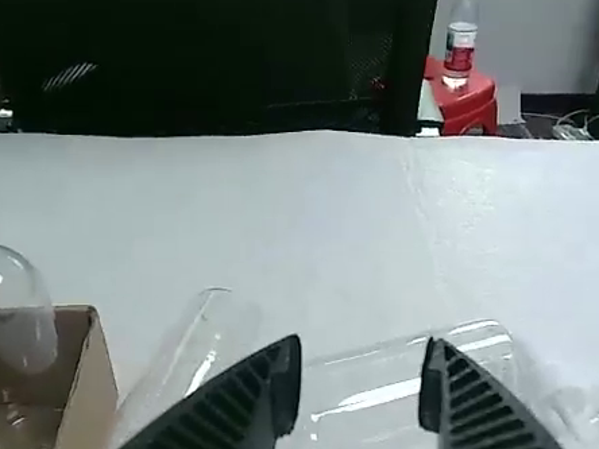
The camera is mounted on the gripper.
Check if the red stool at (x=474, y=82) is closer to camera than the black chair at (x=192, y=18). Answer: no
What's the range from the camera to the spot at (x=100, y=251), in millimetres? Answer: About 344 mm from the camera.
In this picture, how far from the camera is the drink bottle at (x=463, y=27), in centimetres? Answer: Somewhere near 118 cm.
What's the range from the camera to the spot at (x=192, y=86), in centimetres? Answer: Depth: 58 cm.
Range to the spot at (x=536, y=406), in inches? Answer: About 10 in from the camera.
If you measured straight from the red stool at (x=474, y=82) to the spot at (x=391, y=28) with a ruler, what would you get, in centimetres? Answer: I get 78 cm.
